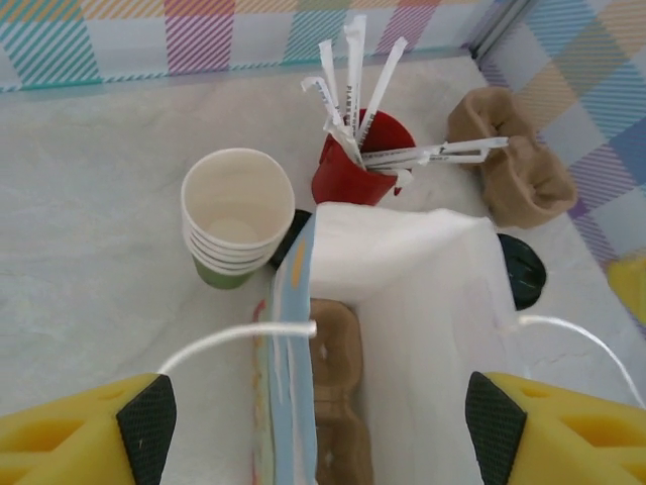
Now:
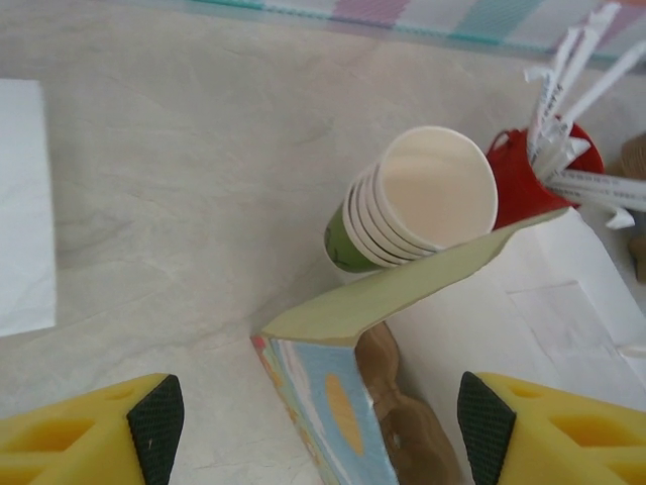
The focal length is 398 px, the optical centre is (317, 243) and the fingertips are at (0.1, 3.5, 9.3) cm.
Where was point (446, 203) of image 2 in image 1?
[265, 207]
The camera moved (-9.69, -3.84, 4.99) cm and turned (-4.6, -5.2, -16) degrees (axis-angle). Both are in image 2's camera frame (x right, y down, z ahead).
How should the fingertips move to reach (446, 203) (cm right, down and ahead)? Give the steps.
In image 1: (265, 207)
Lens distortion: small
Without the rotation = (265, 207) rotated by (4.6, 5.2, 16) degrees = (317, 167)
Parallax in x = 317 − 446 = -129 px
Pixels from centre = 317 − 317 = 0 px
Depth = (focal length × move right − pixels from centre × move ahead) / parallax = (398 × (-9.69) − 0 × 4.99) / (-129) = (-3856.62 − 0) / (-129) = -3856.62 / (-129) = 29.9 cm
Right of the camera = (x − centre x) × depth / focal length = (446 − 317) × 29.9 / 398 = 9.7 cm
Down from the camera = (y − centre y) × depth / focal length = (203 − 243) × 29.9 / 398 = -3.0 cm
From the fingertips = (right, down, depth) − fingertips = (9.7, -3.0, 29.9) − (0.1, 3.5, 9.3) = (9.6, -6.5, 20.6) cm
Would closing now pinch that exact spot? no
